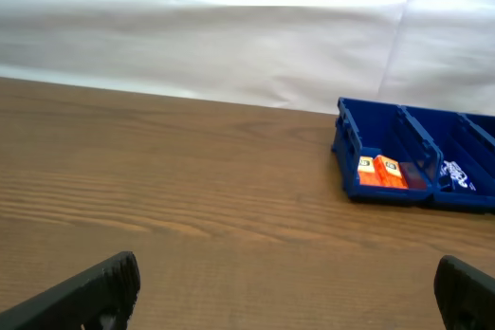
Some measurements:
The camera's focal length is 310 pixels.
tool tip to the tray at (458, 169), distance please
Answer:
Estimated at 41.2 cm.
